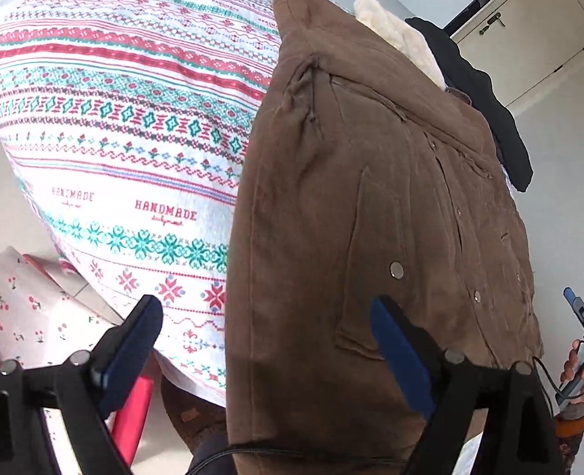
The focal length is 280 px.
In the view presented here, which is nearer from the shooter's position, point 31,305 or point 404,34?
point 31,305

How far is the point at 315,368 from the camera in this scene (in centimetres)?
16.2

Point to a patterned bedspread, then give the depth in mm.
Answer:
[129,118], 167 mm

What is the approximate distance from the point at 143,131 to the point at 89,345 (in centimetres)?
20.8

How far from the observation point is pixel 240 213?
0.573ft

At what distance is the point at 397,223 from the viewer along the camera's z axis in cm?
24.1

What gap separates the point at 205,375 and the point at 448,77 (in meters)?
0.87

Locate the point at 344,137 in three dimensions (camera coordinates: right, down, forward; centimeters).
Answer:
(5.0, -9.1, 24.7)

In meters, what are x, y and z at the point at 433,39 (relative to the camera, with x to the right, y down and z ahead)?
(0.433, -0.569, 0.605)

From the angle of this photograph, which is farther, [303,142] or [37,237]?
[37,237]

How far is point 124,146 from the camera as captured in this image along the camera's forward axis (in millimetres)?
161

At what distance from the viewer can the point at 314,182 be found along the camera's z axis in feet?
0.69

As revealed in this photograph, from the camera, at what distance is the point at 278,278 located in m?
0.17

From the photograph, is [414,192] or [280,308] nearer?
[280,308]

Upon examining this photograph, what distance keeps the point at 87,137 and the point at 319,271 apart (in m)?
0.19

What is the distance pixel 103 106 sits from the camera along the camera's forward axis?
0.16m

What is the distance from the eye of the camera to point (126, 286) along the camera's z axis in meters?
0.15

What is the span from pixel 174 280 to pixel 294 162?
0.390 feet

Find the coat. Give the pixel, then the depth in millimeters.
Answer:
(368, 210), 227 millimeters

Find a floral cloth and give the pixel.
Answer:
(24, 302)
